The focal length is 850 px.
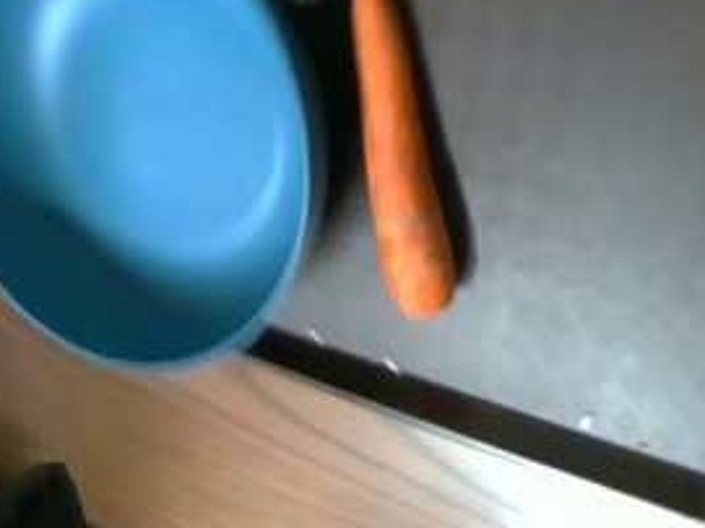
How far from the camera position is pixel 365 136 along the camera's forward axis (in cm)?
33.4

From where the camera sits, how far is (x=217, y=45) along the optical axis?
376mm

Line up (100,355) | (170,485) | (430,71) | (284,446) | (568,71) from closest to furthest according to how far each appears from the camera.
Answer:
(568,71) < (430,71) < (100,355) < (284,446) < (170,485)

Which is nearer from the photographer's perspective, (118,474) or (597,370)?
(597,370)

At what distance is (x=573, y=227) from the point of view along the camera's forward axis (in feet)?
1.061

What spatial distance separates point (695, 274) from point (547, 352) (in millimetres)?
71

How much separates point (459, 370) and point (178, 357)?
0.401 ft

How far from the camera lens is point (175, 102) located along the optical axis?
39.7 centimetres

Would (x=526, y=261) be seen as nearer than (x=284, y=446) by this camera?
Yes

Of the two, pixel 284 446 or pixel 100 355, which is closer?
pixel 100 355

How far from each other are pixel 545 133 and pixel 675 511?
0.534 feet

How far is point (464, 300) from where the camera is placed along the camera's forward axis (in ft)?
1.172

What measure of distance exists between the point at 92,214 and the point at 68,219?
0.44 inches

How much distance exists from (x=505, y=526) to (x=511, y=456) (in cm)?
3.9

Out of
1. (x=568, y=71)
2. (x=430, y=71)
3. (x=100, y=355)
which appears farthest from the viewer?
(x=100, y=355)

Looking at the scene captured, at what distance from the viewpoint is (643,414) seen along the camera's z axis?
33.2 cm

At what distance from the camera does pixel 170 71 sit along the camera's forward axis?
39.3 centimetres

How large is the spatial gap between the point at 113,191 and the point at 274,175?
0.095 m

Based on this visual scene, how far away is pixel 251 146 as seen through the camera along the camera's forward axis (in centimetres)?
38.4

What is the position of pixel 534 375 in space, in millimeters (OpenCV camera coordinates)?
(77, 47, 351)

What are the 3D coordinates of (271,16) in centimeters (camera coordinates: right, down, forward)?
(-2.8, -8.9, 30.7)

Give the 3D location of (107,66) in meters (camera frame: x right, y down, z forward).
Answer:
(-0.112, -0.092, 0.408)

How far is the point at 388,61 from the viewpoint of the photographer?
0.322 metres
